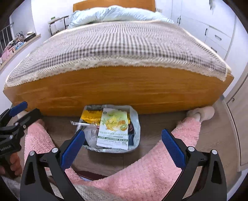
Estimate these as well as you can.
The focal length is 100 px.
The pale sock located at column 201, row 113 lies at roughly 19.2 inches from the camera.
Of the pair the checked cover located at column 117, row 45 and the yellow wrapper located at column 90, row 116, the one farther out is the yellow wrapper.
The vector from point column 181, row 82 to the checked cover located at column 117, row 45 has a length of 11.4 inches.
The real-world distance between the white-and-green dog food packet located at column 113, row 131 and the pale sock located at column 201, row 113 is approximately 23.0 inches.
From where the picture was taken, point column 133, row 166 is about 9.8 inches away.
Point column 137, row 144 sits 13.1 inches from the camera.
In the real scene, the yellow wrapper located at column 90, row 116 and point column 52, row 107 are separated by 11.3 inches, point to point.
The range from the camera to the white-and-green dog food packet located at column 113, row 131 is 14.8 inches.
